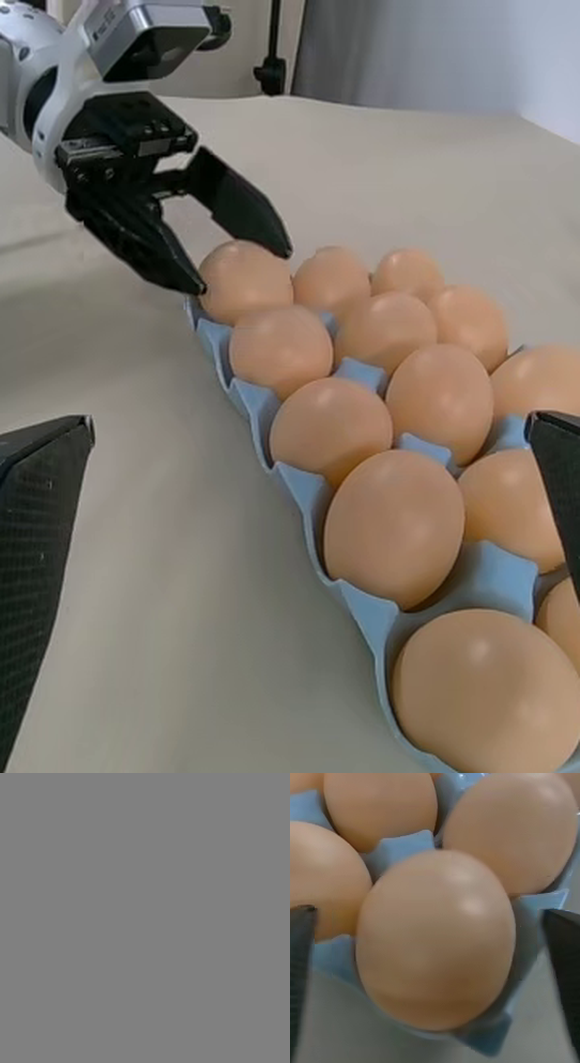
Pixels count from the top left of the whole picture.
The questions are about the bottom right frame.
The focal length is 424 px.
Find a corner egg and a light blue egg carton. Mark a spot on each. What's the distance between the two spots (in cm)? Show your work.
Corner egg: at (435, 939), depth ≈ 9.2 cm
Light blue egg carton: at (300, 808), depth ≈ 15.7 cm
Difference in the image plane ≈ 6.1 cm
Depth difference = 15.7 - 9.2 = 6.5 cm
Distance = sqrt(difference in the image plane^2 + depth difference^2) = sqrt(6.1^2 + 6.5^2) = 8.9 cm
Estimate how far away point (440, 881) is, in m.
0.097
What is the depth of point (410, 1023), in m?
0.099
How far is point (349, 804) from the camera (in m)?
0.150
